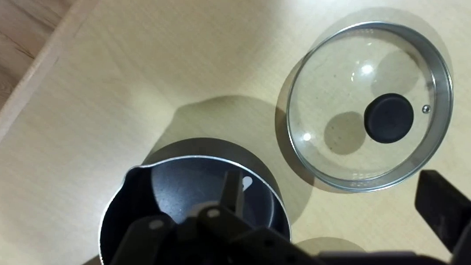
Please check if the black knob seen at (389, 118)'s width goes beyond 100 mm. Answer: Nope.
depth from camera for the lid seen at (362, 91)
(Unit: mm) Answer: Estimated at 418 mm.
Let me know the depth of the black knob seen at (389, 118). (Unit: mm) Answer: Roughly 350 mm.
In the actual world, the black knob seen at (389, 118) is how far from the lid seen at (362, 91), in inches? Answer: ~3.2 in
